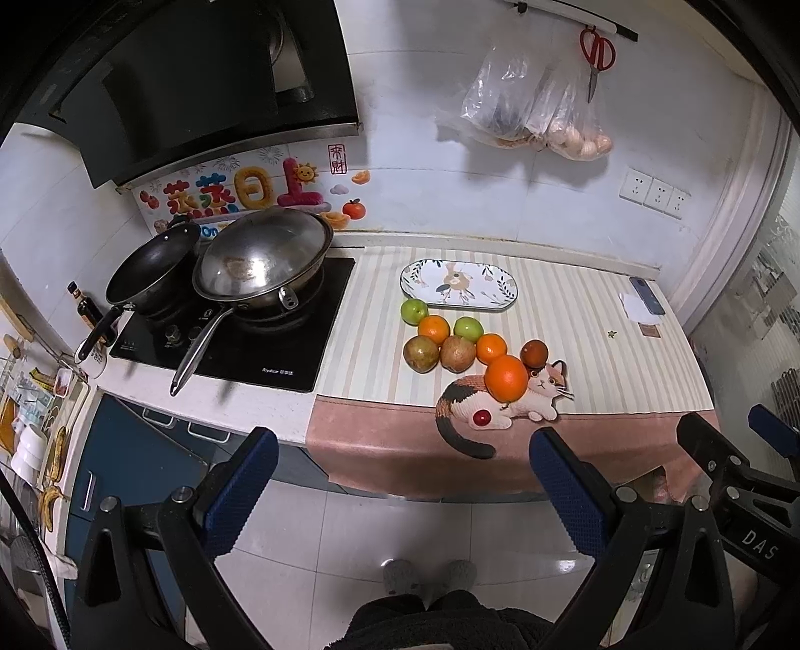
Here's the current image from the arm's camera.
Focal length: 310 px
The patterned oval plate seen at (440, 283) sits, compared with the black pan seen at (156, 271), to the right in the photo.
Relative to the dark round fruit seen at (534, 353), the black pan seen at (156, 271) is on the left in the image.
